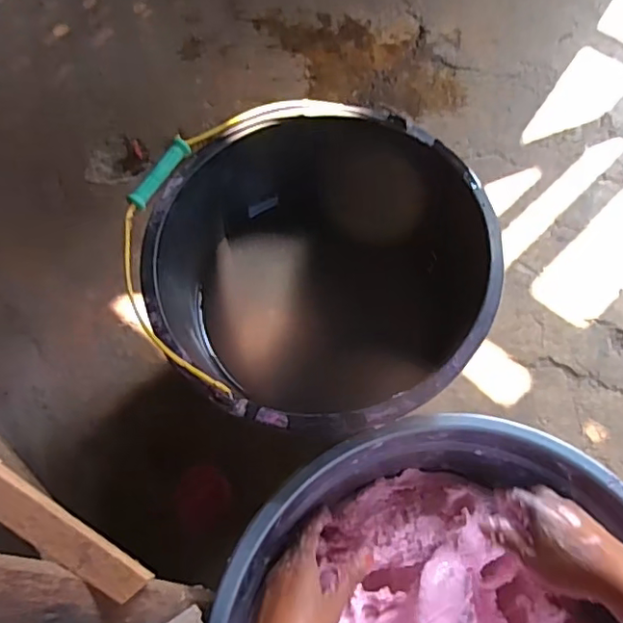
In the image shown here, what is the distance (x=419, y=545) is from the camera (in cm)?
55.9

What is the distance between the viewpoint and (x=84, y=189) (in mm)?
883

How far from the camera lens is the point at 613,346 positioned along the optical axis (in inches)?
28.79

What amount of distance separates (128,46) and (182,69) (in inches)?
4.28

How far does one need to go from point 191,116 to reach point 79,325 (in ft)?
1.22

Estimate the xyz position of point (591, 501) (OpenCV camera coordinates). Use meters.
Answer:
(0.251, 0.170, 0.505)

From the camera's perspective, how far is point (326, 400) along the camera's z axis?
688 millimetres

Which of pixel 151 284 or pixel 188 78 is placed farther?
pixel 188 78

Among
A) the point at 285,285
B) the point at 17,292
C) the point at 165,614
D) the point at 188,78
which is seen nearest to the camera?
the point at 165,614

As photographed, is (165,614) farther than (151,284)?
No

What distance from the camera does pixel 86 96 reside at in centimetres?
94.4

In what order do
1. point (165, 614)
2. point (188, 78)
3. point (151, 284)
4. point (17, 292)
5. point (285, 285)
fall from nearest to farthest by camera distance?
point (165, 614) → point (151, 284) → point (285, 285) → point (17, 292) → point (188, 78)

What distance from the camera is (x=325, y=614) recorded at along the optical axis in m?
0.46

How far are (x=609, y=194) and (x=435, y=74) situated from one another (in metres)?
0.33

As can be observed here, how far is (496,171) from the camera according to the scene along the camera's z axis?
2.771 ft

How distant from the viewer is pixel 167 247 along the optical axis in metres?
0.55

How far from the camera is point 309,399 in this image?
0.69 metres

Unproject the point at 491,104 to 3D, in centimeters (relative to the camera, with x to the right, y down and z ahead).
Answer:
(28.1, -32.2, 89.9)

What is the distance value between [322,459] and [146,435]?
0.981 feet

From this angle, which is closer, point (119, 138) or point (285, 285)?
point (285, 285)

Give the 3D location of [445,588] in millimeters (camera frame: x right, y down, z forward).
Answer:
(123, 254, 521)

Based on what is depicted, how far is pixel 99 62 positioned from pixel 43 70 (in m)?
0.09

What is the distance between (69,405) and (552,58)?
885 millimetres
